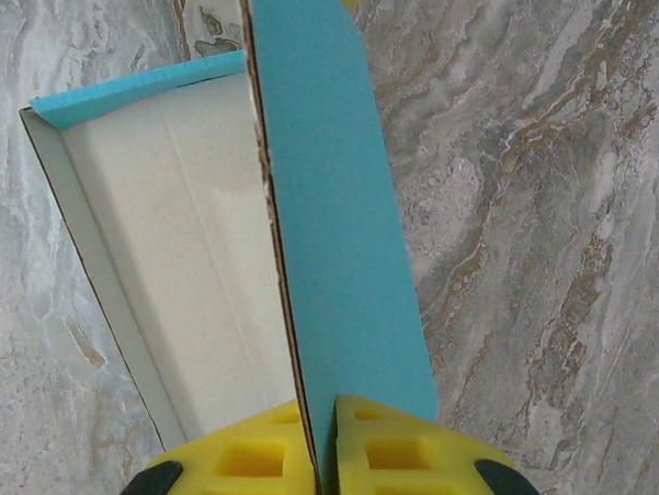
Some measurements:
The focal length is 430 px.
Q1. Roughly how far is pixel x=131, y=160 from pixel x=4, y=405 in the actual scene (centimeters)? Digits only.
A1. 12.9

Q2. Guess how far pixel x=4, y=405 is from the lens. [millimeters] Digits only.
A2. 195

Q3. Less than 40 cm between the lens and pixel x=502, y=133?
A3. Yes

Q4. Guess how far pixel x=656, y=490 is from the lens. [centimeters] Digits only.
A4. 35.0

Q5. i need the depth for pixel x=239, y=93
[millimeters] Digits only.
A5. 190

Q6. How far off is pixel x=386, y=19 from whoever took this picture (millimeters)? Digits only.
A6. 213

